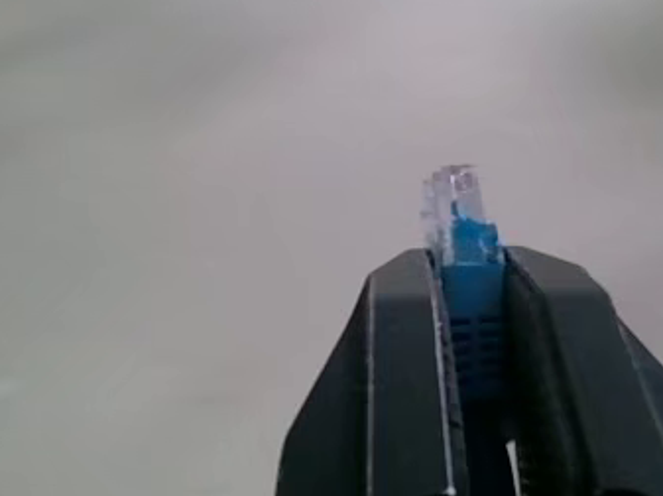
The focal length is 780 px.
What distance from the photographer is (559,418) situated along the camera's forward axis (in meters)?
0.06

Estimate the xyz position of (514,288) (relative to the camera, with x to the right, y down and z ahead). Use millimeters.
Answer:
(20, 4, 82)

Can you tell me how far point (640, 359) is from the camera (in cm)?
7.0

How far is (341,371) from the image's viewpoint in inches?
2.84

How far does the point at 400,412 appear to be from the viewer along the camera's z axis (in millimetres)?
64

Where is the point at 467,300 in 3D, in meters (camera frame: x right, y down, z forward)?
(0.015, 0.006, 0.085)

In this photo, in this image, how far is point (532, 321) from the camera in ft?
0.24

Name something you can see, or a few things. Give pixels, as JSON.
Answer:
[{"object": "clear plug", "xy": [455, 205]}]

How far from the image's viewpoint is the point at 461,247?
0.294 ft

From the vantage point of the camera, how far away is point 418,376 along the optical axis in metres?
0.07

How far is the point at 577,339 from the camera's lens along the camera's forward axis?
6.9 centimetres
